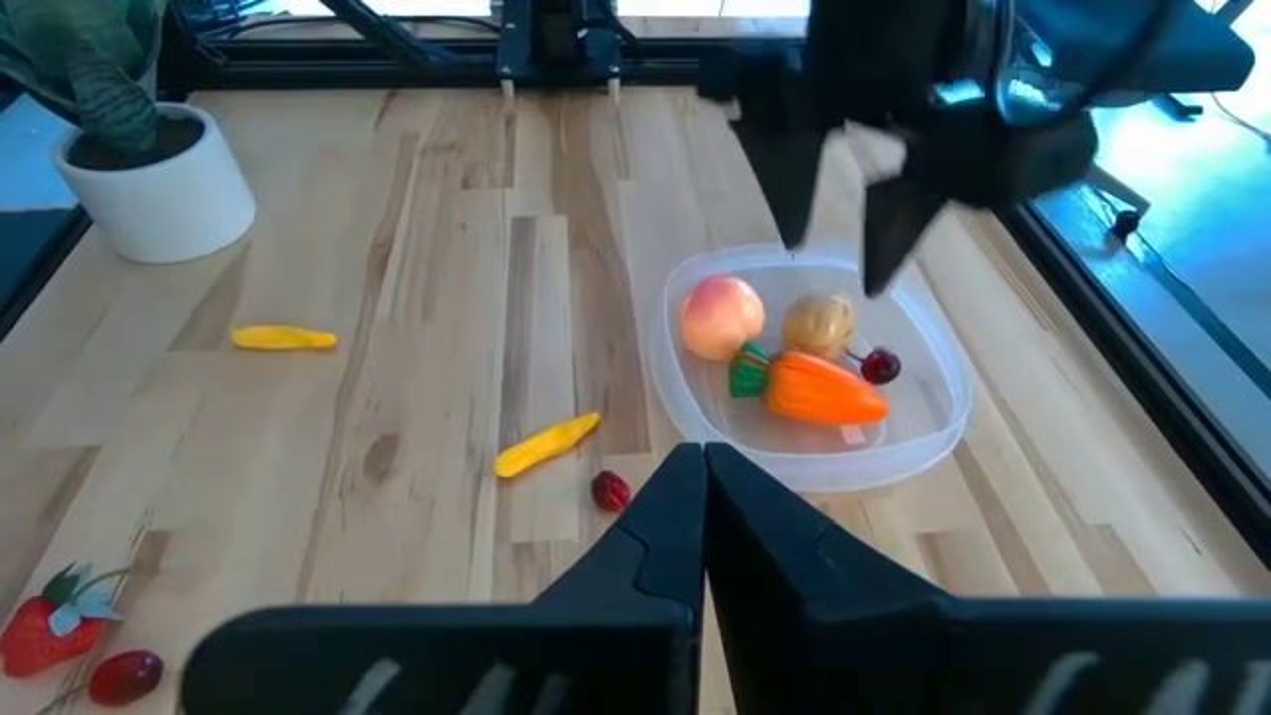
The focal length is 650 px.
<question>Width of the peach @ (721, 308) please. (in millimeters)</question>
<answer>~55 millimeters</answer>
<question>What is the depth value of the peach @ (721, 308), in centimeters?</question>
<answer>~40.1 centimeters</answer>
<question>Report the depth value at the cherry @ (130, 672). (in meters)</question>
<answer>~0.268 meters</answer>
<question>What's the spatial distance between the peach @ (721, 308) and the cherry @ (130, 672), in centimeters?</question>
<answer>~33.7 centimeters</answer>
